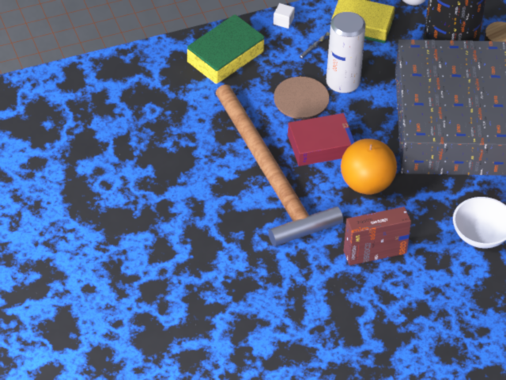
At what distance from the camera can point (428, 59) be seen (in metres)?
3.625

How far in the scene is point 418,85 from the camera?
3.589m

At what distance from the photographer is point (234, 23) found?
12.182ft

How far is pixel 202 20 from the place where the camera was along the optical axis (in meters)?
5.058

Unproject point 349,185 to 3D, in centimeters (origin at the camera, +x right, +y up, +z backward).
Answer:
(14.3, 0.6, -351.8)

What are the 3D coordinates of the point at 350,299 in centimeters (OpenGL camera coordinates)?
(14.1, -15.8, -341.0)

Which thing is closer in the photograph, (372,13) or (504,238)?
(504,238)

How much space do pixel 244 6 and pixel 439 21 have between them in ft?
4.860

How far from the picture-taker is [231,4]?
509.2 cm

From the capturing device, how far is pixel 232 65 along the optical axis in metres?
3.675

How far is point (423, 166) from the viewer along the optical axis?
3556mm

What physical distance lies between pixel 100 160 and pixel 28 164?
0.107 meters

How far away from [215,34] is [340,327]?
0.574m

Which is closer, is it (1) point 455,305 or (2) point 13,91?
(1) point 455,305

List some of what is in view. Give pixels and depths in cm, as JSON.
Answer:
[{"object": "box", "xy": [319, 138], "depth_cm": 356.9}, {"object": "sponge", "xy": [371, 17], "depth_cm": 373.9}]

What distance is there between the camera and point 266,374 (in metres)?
3.319

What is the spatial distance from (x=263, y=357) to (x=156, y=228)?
0.280 m
